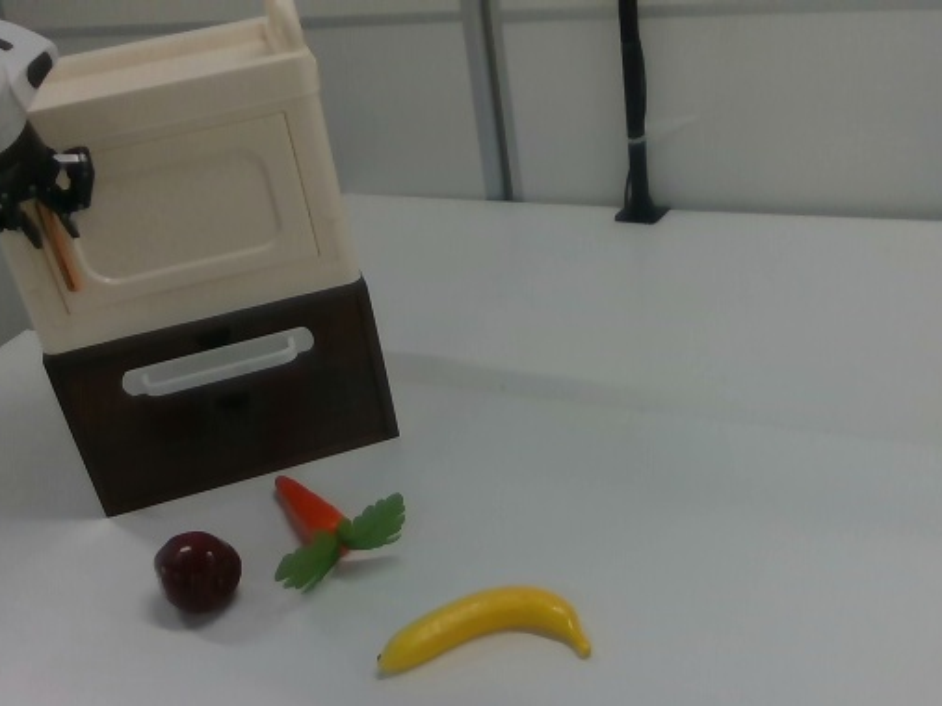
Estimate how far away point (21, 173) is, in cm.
97.9
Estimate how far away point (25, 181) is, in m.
0.988
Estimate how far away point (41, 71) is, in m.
0.954
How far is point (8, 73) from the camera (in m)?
0.924
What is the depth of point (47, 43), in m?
0.950
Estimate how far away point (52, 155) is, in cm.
102.8
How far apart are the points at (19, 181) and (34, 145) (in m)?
0.033
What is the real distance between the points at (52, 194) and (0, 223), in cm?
6.5
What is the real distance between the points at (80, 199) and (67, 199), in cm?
1.6
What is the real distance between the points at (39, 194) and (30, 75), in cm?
12.6
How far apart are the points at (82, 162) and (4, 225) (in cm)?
11.0
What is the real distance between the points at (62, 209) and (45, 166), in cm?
6.4
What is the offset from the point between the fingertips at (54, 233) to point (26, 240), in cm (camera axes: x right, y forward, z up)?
-2.1, -1.6, -1.0
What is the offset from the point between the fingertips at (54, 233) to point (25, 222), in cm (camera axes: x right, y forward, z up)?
-1.4, -3.6, 0.4
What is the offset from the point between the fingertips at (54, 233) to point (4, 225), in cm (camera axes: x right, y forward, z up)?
-2.9, -4.7, -0.2
